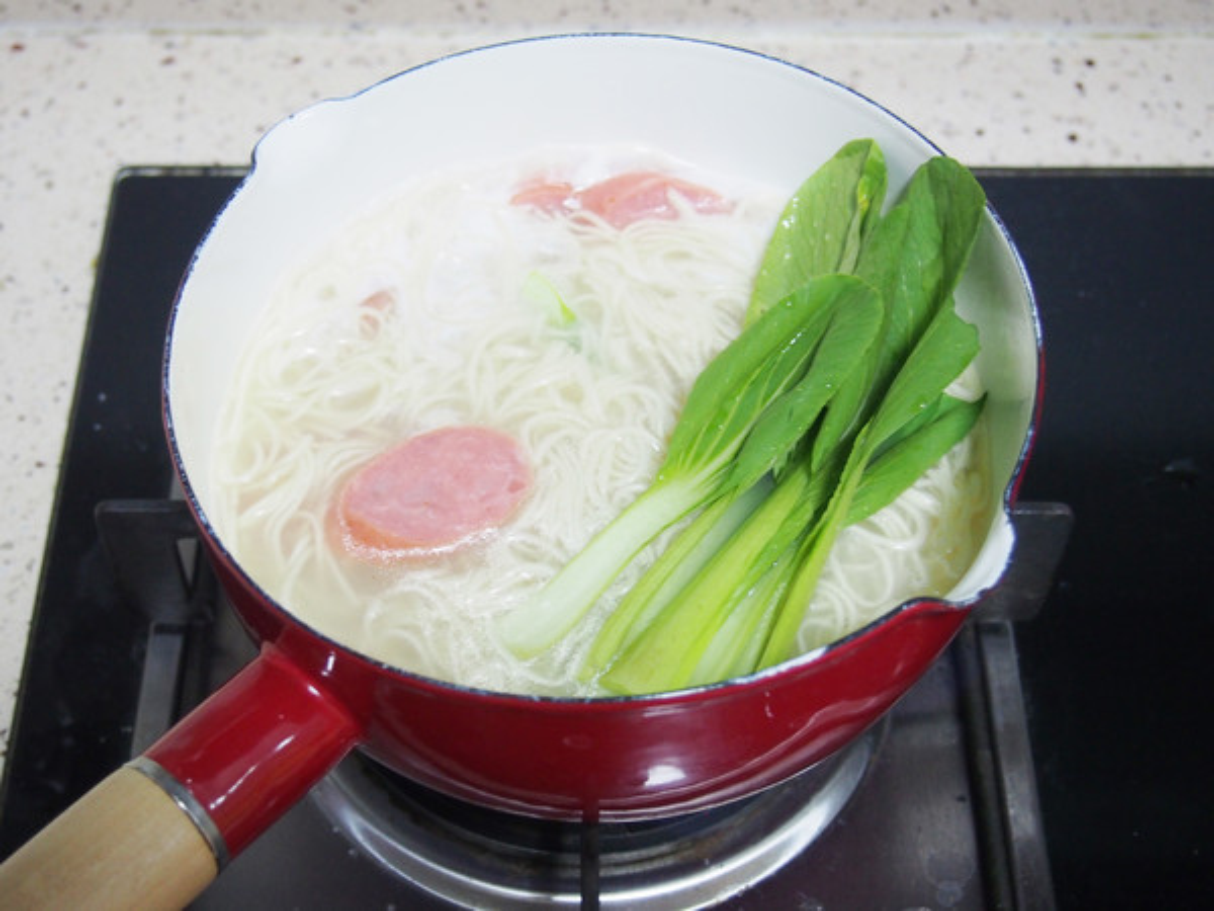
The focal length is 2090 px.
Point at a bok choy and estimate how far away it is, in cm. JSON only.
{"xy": [788, 432], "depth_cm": 43.4}
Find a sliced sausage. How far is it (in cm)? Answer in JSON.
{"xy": [434, 492], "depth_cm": 45.7}
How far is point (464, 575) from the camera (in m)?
0.45
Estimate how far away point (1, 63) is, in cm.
61.0
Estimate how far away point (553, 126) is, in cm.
52.4
